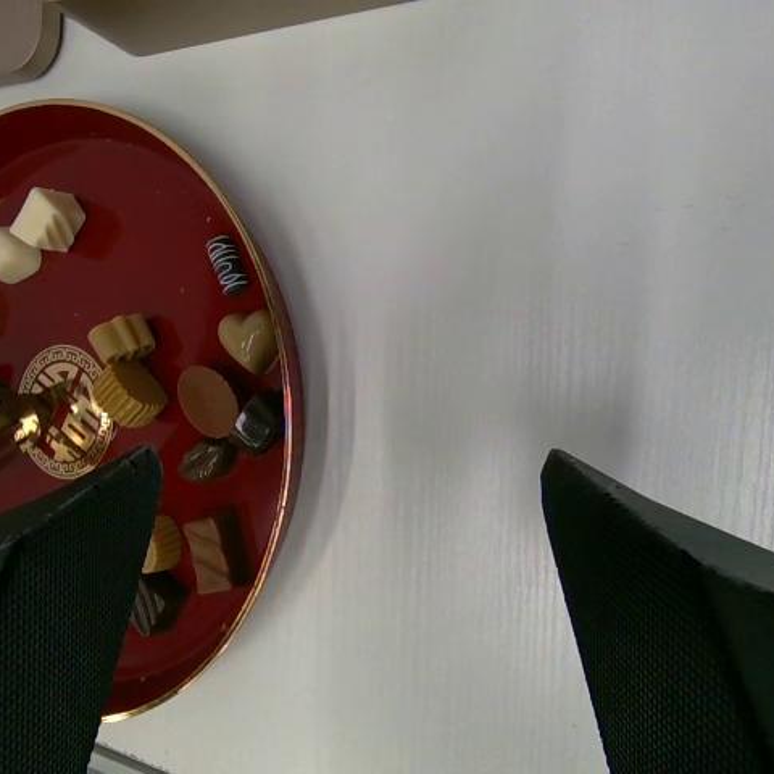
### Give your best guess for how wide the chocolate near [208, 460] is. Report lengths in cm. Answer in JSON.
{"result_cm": 2.0}

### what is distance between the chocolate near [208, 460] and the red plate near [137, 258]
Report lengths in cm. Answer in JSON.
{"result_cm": 10.7}

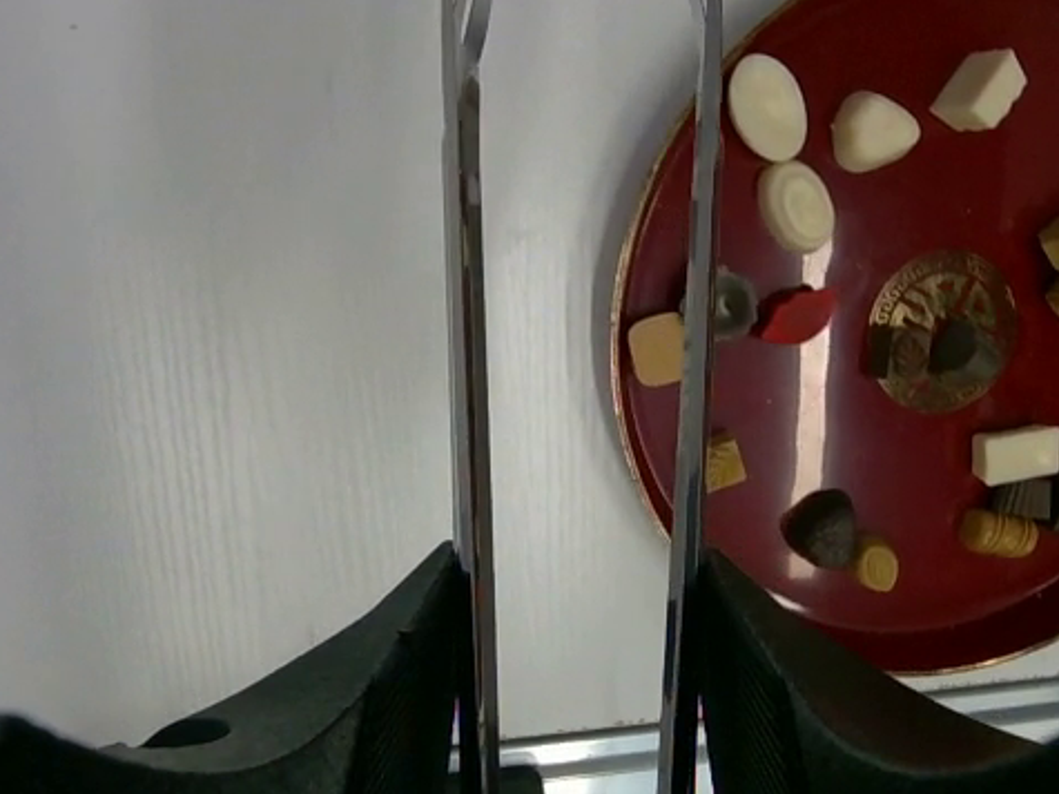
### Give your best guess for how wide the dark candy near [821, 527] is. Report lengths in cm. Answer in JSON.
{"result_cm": 3.1}

